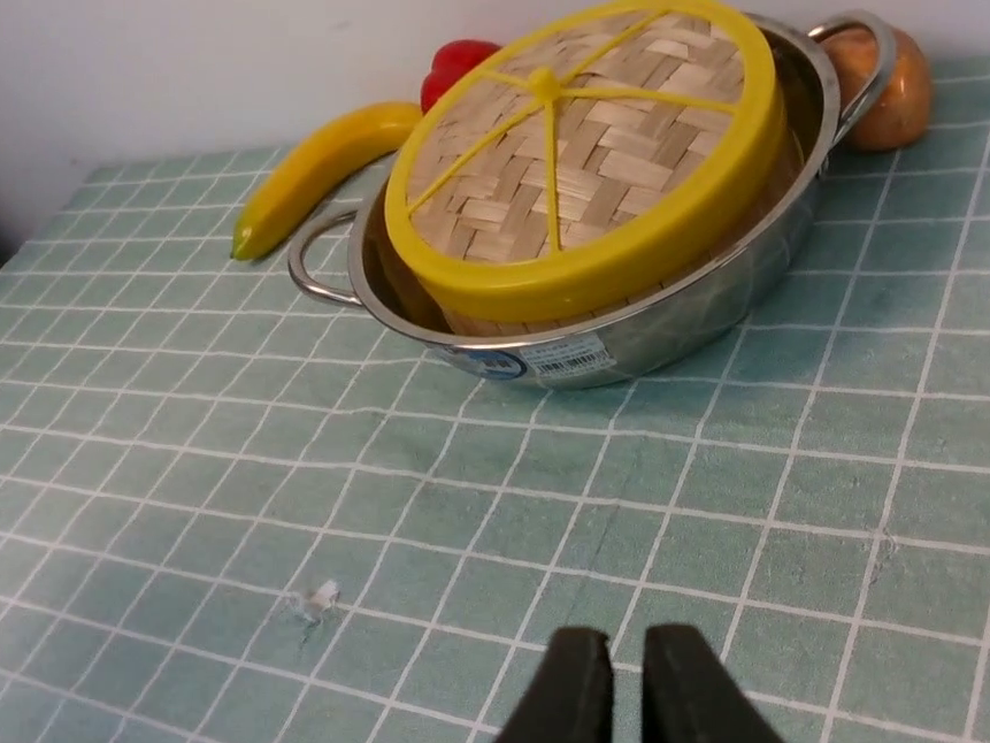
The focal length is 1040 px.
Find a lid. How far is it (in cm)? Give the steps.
Pixel: (582, 168)
Opposite edges: (399, 254), (774, 75)
Apparent span = √((774 − 399)² + (254 − 75)²) = 416 px
Actual span ≈ 20.1 cm
Distance from the camera = focal length × actual span ÷ apparent span = 1040 × 20.1 ÷ 416 = 50.2 cm
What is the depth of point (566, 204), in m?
0.484
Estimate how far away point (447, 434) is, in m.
0.564
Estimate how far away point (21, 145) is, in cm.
99.9
